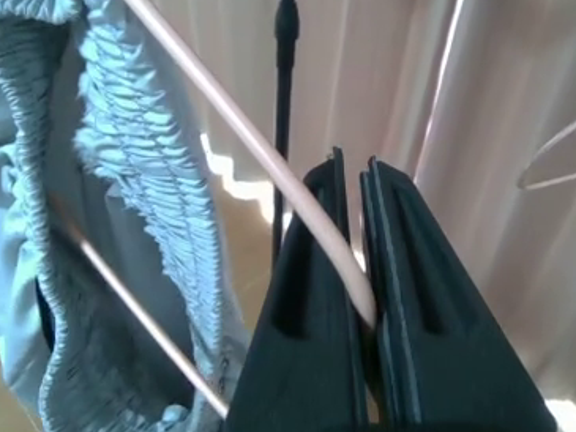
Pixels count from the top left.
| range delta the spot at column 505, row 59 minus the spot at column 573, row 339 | -23.1 centimetres |
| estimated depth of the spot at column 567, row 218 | 84.2 centimetres |
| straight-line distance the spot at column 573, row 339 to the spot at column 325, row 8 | 79.4 centimetres |
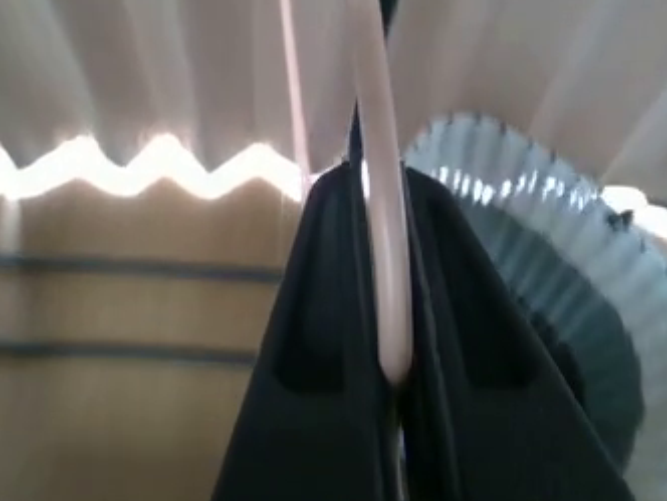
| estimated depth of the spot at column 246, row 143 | 121.6 centimetres |
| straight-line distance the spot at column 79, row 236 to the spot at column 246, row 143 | 33.8 centimetres |
